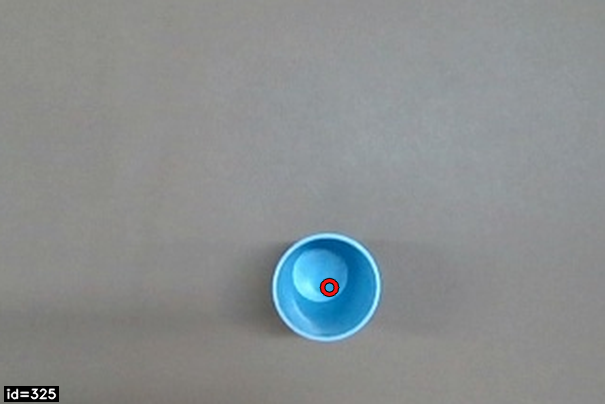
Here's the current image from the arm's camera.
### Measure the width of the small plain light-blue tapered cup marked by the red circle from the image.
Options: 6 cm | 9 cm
9 cm

